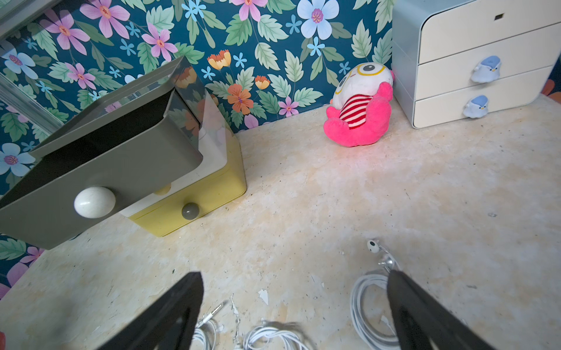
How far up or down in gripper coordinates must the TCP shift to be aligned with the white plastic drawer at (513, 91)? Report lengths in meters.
up: 0.06 meters
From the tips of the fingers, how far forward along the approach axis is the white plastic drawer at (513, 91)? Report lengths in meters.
0.26 meters
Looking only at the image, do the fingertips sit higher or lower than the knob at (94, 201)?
lower
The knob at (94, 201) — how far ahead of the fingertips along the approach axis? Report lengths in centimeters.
9 centimeters
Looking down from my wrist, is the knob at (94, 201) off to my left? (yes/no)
yes
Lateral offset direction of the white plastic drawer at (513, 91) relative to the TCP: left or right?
right
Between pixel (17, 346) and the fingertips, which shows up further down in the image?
pixel (17, 346)
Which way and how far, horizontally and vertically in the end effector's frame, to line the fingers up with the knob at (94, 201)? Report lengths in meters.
left: 0.19 meters, down: 0.02 meters
